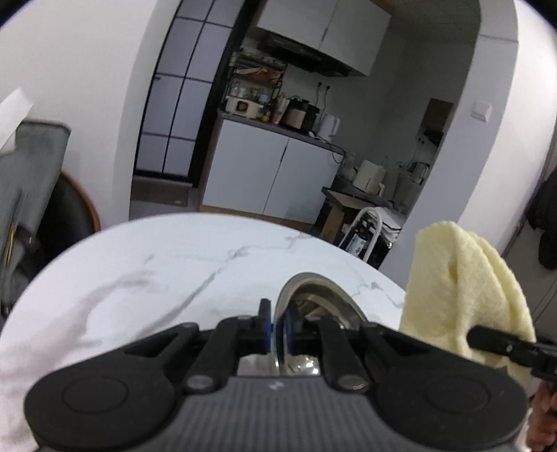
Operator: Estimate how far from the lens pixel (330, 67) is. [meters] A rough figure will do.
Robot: 1.62
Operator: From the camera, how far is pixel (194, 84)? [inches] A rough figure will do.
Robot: 68
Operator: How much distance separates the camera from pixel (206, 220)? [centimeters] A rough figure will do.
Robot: 40
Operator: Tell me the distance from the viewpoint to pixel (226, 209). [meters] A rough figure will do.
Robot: 1.92
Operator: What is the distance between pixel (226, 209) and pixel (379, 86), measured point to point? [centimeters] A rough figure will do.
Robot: 196
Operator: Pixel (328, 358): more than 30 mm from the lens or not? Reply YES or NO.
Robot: YES.
